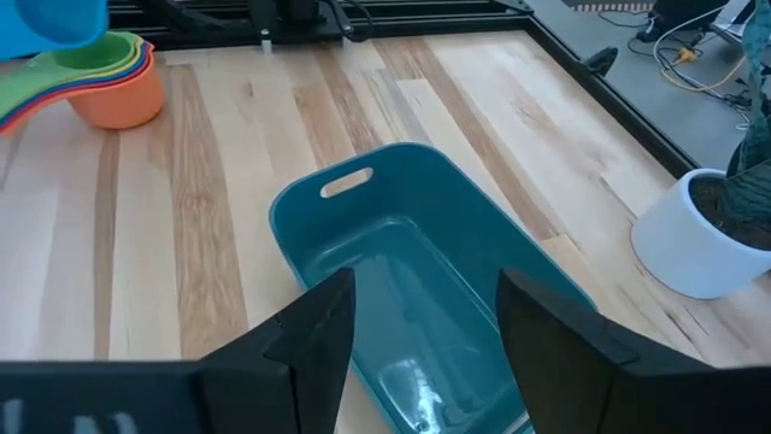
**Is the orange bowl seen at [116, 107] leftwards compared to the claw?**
Yes

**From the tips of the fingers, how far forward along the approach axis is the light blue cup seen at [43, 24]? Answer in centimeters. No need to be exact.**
25 centimeters

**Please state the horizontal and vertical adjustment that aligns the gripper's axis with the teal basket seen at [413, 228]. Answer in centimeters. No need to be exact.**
Right by 1 centimeter / down by 8 centimeters

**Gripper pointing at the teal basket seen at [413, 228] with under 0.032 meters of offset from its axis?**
No

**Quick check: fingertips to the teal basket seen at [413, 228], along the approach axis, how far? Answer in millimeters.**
235 millimeters

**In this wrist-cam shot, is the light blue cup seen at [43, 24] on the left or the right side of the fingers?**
Left

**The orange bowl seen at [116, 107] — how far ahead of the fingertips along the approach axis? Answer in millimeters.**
289 millimeters

